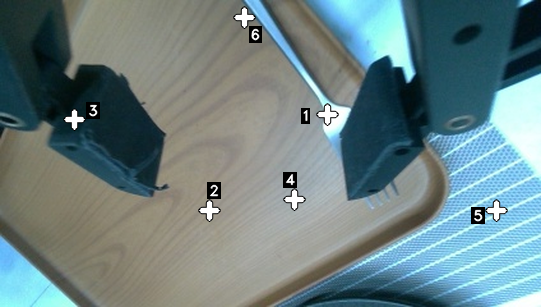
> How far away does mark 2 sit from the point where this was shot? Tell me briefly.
The scene depth at mark 2 is 224 mm.
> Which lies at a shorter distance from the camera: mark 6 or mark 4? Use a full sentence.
Out of mark 6 and mark 4, closest to the camera is mark 6.
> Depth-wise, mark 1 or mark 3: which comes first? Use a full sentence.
Mark 1 and mark 3 differ in depth, and the closer of them is mark 3.
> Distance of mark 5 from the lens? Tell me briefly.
From the lens, mark 5 is about 169 mm away.
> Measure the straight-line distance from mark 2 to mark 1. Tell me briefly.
The Euclidean distance from mark 2 to mark 1 measures 121 mm.
